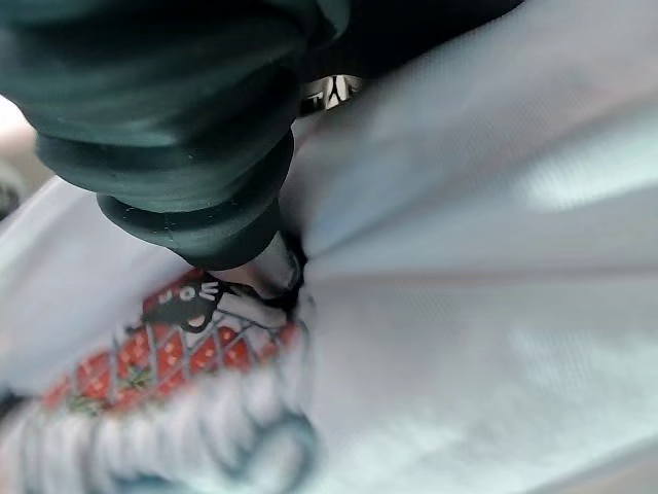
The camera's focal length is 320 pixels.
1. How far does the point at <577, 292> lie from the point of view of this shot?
around 3.0 in
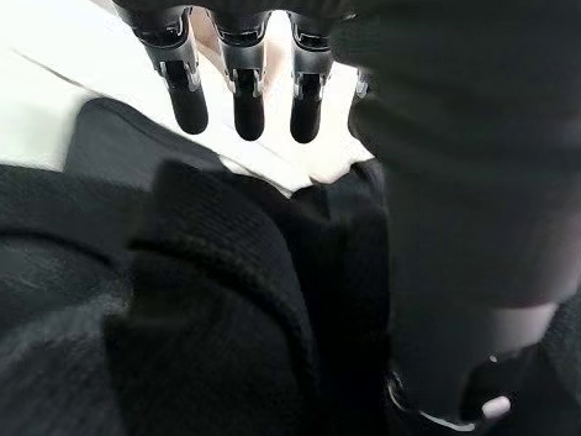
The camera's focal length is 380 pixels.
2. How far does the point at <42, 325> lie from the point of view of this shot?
around 2.7 in
